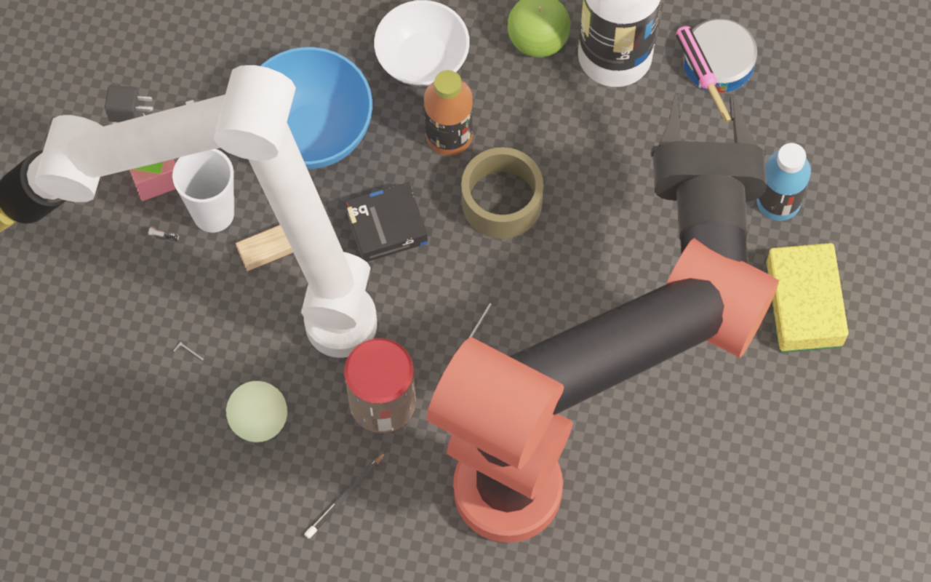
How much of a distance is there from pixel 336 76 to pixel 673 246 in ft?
1.447

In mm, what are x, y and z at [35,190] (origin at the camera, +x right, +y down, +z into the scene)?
(-441, -103, 2352)

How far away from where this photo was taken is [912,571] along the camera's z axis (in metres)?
2.487

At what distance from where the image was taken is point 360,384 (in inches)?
96.59

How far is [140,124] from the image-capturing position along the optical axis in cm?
220.3

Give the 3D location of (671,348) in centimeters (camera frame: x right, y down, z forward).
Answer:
(20.5, 5.7, 228.4)

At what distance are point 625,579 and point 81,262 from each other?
718mm

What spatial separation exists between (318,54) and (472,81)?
0.611ft

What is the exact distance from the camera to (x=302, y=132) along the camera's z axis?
2683 mm

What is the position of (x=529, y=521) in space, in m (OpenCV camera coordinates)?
(0.069, 0.249, 2.473)

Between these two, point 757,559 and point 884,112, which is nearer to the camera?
point 757,559

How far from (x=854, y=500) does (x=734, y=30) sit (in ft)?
1.884

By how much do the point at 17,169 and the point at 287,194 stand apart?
32.7cm

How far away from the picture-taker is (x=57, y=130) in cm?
229.3

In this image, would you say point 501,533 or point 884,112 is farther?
point 884,112

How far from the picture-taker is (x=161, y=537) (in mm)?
2505

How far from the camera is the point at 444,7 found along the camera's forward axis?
106.61 inches

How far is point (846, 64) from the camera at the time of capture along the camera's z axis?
8.912ft

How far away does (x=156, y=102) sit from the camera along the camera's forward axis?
270.3cm

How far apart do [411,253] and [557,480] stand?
1.074 feet
